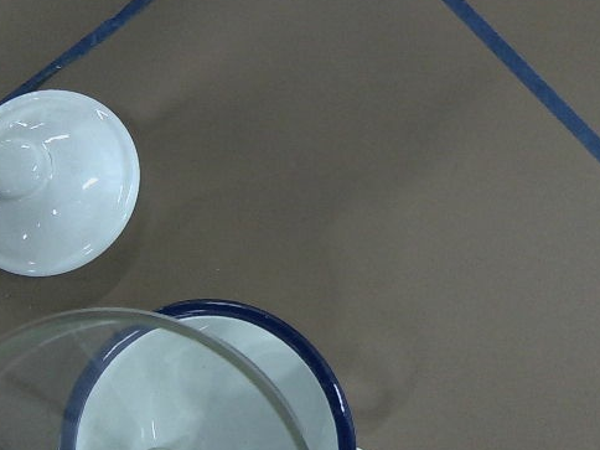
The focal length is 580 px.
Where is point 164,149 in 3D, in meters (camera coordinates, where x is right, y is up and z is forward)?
(-0.079, 0.044, 0.333)

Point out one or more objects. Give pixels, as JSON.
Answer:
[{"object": "cup", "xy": [304, 367]}, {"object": "funnel", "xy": [8, 424]}]

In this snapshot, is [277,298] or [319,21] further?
[319,21]

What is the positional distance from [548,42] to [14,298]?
1.111 ft

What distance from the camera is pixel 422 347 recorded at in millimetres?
312

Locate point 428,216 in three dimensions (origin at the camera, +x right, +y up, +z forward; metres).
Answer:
(0.071, 0.005, 0.321)

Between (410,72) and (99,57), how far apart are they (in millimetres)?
186

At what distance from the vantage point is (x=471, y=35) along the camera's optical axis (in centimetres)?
33.5

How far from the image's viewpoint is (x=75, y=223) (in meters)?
0.30

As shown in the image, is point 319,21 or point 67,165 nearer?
point 67,165

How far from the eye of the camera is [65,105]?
0.32 meters

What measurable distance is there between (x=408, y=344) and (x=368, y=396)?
3.4 centimetres

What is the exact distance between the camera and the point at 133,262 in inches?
12.79

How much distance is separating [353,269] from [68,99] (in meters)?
0.19

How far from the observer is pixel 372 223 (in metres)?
0.32

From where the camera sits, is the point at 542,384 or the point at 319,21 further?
the point at 319,21

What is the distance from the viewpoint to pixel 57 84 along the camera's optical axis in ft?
1.12

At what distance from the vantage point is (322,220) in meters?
0.32
